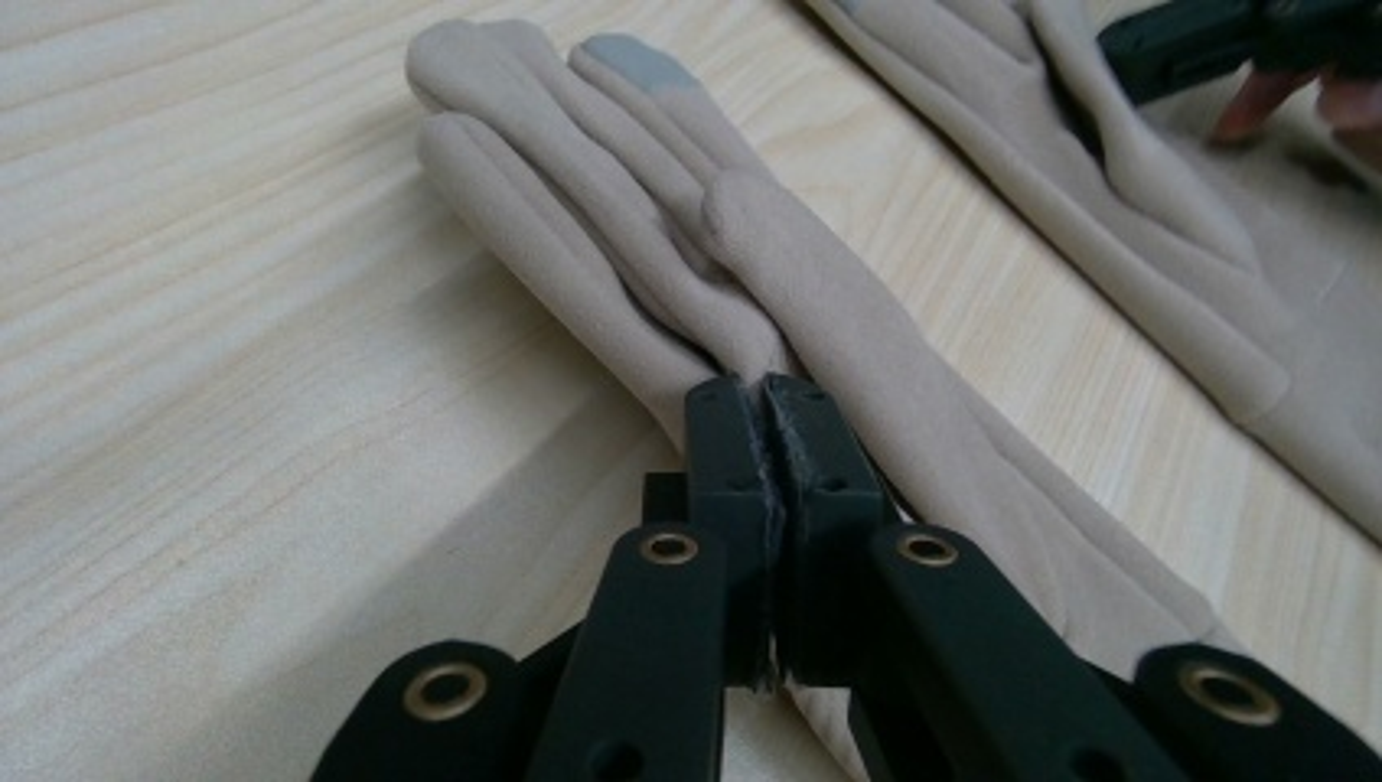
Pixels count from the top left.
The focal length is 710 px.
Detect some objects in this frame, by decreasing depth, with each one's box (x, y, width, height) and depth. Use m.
1. beige fabric glove: [808, 0, 574, 541], 0.213 m
2. beige fabric glove: [407, 23, 825, 651], 0.139 m

